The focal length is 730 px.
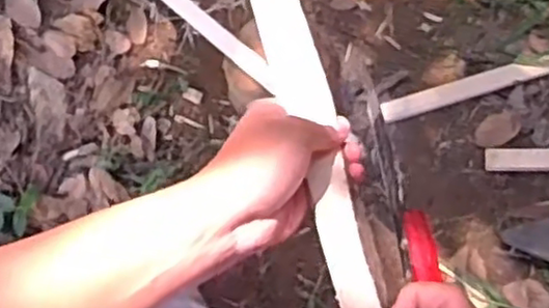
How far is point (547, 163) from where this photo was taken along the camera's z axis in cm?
128.7

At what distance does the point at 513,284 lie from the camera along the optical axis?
126.1cm

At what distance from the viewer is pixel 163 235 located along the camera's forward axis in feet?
1.501

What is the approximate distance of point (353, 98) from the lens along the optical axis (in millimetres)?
1380

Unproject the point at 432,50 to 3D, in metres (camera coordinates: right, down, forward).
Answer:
(0.308, -0.203, 1.406)

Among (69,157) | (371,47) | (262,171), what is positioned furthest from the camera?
(69,157)

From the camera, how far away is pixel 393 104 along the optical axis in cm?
137.4

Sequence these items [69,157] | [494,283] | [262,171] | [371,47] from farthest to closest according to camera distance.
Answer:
1. [69,157]
2. [371,47]
3. [494,283]
4. [262,171]

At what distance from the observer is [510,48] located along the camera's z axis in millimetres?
1383

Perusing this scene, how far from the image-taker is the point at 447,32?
1.421 metres

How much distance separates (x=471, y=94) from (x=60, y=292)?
1.056 meters

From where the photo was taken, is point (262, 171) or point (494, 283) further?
point (494, 283)

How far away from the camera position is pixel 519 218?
1266 mm

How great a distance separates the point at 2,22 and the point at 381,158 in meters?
0.867

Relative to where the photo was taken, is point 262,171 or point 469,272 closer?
point 262,171

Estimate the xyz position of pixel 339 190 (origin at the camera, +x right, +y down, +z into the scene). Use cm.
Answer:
(4.6, 2.5, 51.1)

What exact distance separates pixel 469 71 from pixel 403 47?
5.38 inches

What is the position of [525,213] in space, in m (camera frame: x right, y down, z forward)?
(0.451, 0.106, 1.291)

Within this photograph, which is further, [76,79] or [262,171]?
[76,79]

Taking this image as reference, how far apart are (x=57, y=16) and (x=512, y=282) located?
3.491 feet

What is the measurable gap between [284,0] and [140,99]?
0.926 metres

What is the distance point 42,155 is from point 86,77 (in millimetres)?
187

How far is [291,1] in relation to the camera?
62.7 cm
